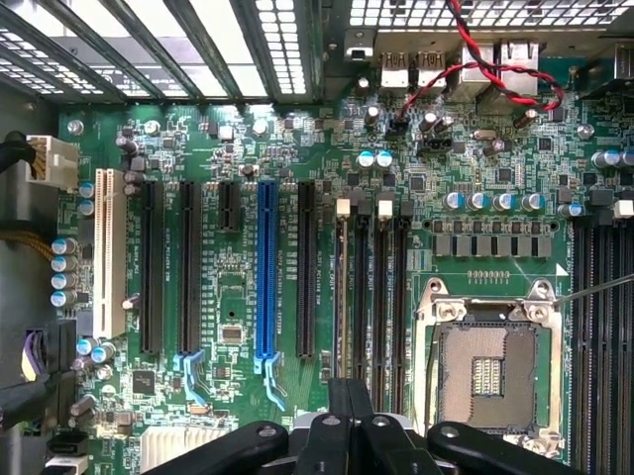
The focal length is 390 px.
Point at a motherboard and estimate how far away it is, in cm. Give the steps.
Pixel: (269, 251)
Edge pixels: (58, 287), (573, 274)
Apparent size = sqrt((573 - 58)^2 + (287 - 274)^2) = 515 px
Physical size: about 27.0 cm
Depth = focal length * physical size / apparent size = 390 * 27.0 / 515 = 20.4 cm
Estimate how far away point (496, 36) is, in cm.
17.1
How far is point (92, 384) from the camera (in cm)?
20.9
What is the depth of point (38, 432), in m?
0.19
